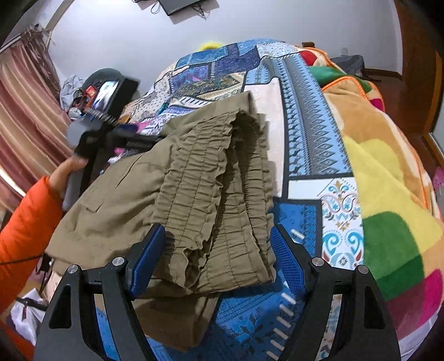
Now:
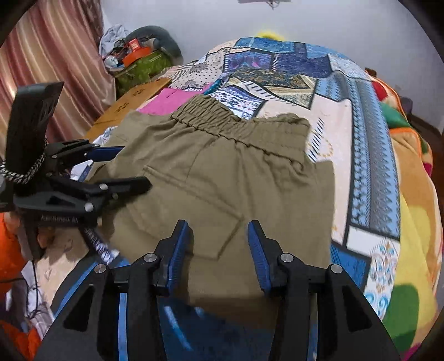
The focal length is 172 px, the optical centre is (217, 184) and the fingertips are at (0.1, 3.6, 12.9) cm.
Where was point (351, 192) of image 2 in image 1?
[286, 153]
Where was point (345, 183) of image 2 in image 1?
[279, 148]
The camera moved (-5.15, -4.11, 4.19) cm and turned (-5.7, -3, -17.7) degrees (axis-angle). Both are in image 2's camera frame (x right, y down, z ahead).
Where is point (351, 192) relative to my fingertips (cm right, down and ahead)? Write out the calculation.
In image 1: (286, 153)
Lens distortion: too large to triangulate
Depth by eye ≈ 16.7 cm
Right of the camera ≈ 16.8 cm
Down from the camera ≈ 1.1 cm
Offset = (right, down, depth) − fingertips = (16.8, 1.1, 16.7) − (0.1, 3.6, 12.9) = (16.7, -2.5, 3.8) cm
Is that point where the fingertips would close? no
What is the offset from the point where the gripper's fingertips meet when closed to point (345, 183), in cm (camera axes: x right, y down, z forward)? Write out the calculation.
In image 1: (279, 148)
Lens distortion: too large to triangulate
Depth by eye ≈ 17.7 cm
Right of the camera ≈ 16.6 cm
Down from the camera ≈ -0.1 cm
Offset = (right, down, depth) − fingertips = (16.6, -0.1, 17.7) − (0.1, 3.6, 12.9) = (16.5, -3.7, 4.8) cm
Is that point where the fingertips would close? no
